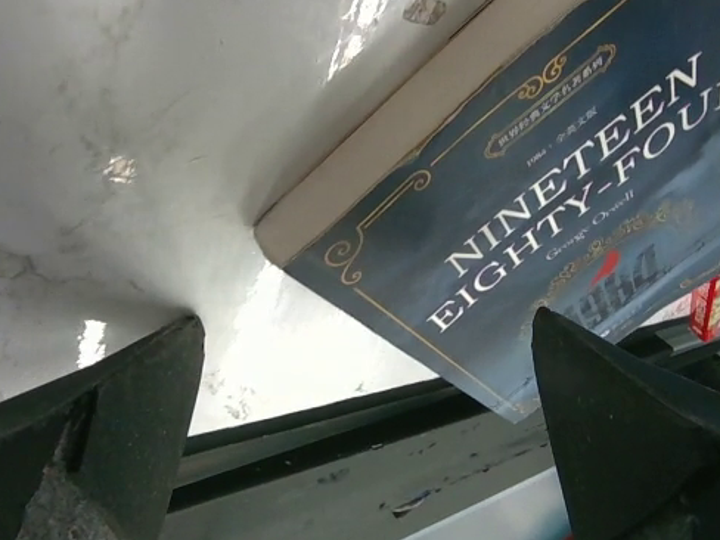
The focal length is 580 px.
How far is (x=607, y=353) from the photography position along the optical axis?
0.11m

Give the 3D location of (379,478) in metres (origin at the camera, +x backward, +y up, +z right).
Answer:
(-0.283, -0.101, 0.010)

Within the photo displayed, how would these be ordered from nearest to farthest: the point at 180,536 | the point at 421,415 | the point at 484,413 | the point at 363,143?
the point at 363,143
the point at 180,536
the point at 421,415
the point at 484,413

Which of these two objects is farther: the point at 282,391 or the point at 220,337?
the point at 282,391

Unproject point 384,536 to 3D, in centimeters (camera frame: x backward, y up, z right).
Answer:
(-33.9, -15.5, 1.4)

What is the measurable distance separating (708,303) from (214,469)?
32.1cm

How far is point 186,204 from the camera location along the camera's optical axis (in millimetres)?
126

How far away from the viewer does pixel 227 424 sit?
0.619 feet

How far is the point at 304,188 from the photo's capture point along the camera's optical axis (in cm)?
13.5

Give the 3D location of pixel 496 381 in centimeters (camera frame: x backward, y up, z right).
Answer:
(-24.1, -4.6, 5.7)

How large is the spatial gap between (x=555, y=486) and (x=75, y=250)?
48.7 cm

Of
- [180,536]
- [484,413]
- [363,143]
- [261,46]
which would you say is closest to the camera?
[261,46]

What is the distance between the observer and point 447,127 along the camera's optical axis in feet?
0.42

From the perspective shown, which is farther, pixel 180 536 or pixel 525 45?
pixel 180 536

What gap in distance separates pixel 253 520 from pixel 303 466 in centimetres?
3.0

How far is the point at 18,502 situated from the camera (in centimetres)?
7.4

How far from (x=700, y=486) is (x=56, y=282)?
120mm

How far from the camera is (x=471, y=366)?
21.8 cm

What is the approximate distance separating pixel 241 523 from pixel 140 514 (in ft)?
0.44

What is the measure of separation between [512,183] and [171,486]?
0.11 meters

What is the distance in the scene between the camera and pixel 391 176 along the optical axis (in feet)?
0.42

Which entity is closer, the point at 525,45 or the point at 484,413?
the point at 525,45

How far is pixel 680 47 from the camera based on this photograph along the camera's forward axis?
0.14 m
